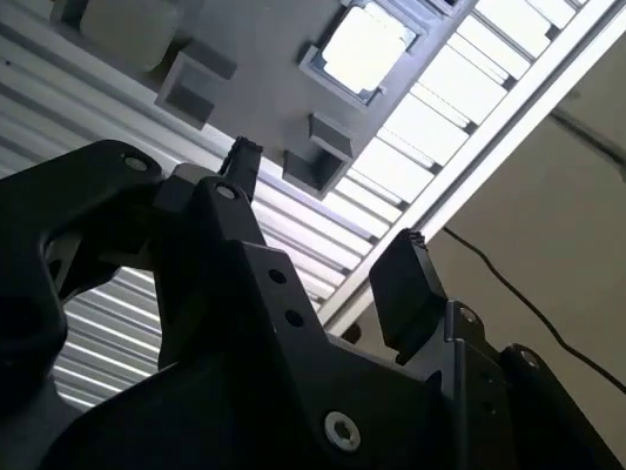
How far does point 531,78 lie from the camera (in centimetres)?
32.1

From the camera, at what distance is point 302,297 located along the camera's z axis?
0.273ft

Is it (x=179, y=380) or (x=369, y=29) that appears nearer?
(x=179, y=380)

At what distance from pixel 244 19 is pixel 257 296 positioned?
262 mm

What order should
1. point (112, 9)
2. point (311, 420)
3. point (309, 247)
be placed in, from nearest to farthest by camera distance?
point (311, 420) < point (112, 9) < point (309, 247)

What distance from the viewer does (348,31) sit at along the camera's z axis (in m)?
0.282

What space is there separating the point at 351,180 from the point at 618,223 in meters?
1.325

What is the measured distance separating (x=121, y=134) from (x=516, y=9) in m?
0.287

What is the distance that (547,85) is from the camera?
0.324 m

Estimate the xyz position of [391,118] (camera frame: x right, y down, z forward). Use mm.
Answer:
(57, -85, 335)

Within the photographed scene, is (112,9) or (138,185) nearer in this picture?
(138,185)

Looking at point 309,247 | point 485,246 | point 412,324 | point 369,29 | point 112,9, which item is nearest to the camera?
point 412,324

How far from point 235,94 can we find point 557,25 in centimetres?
22.1

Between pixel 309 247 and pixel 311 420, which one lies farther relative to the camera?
pixel 309 247

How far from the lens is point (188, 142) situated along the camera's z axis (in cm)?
34.3

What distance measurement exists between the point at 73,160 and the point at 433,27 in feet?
0.872

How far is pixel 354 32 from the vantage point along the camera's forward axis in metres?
0.282

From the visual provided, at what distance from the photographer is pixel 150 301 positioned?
1.409 ft

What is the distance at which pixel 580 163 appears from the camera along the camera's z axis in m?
1.258

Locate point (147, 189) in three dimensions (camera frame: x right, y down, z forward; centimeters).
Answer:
(-3.6, -1.0, 10.0)

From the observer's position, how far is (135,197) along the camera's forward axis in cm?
9.8

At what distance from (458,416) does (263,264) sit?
0.042m

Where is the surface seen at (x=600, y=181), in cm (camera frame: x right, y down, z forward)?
(80.5, -15.0, 128.7)
